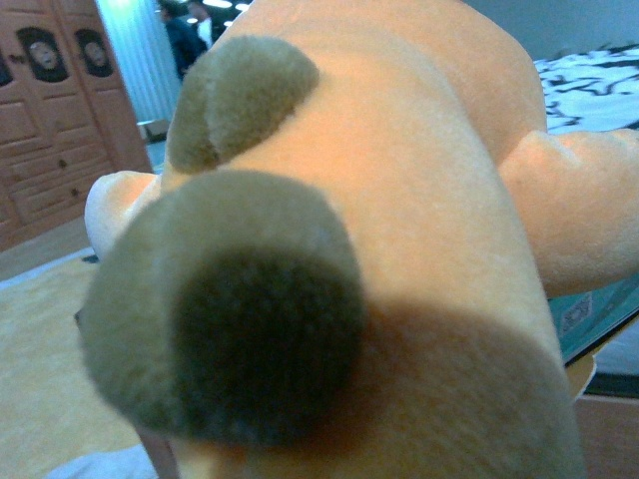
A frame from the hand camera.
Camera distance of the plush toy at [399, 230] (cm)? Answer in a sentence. It's 5.9cm away.
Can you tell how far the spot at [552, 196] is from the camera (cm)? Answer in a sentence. It's roughly 9.9cm from the lens.
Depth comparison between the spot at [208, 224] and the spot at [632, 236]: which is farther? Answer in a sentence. I think the spot at [632, 236].
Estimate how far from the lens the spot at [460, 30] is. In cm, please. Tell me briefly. 11.2cm.
